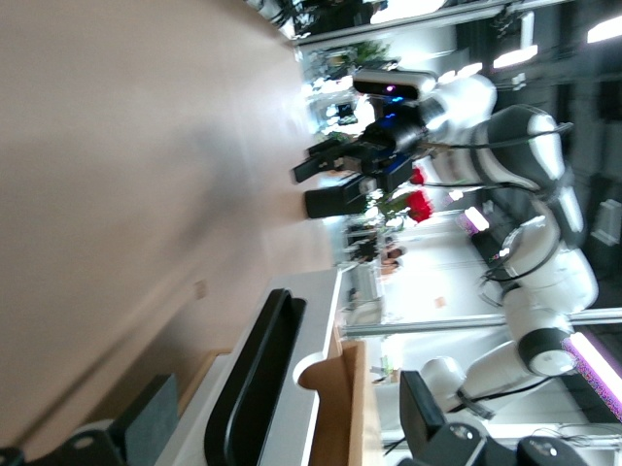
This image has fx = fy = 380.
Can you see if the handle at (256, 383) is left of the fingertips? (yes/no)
yes

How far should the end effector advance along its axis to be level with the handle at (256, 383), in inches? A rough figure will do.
approx. 3 in

